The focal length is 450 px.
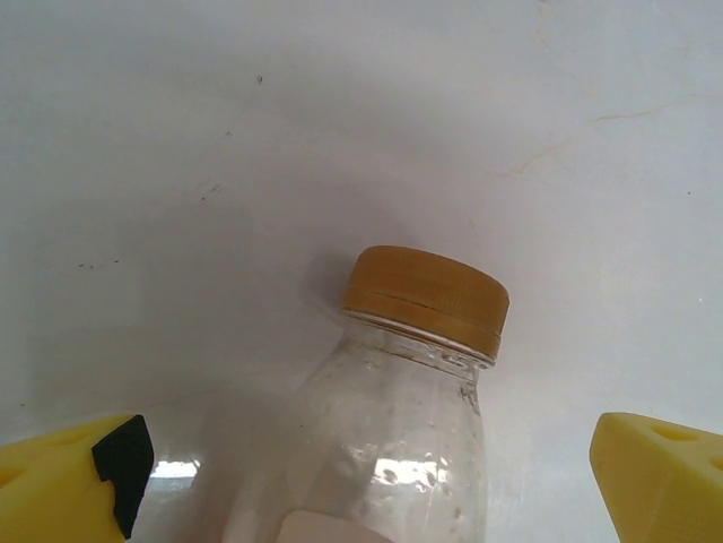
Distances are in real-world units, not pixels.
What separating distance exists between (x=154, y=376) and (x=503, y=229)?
11.1 cm

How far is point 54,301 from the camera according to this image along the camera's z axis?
101mm

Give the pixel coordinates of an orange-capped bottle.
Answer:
(424, 300)

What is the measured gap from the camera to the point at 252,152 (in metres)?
0.116

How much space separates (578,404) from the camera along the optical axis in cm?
15.7

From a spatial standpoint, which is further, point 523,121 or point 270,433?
point 523,121

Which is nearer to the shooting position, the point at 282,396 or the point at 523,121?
the point at 282,396

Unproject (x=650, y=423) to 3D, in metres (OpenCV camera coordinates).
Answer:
(0.054, 0.029, 0.082)

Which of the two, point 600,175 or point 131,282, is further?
point 600,175

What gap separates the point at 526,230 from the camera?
5.82 inches

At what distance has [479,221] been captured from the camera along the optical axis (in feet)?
0.463

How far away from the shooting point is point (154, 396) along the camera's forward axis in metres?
0.110

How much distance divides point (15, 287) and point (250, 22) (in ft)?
0.279

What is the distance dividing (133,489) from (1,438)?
36mm

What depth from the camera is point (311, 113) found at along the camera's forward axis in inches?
4.75

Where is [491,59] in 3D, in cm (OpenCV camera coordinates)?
(4.1, -6.7, 14.0)

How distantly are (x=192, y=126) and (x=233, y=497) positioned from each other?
0.321 feet

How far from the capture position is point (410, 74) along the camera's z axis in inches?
5.13
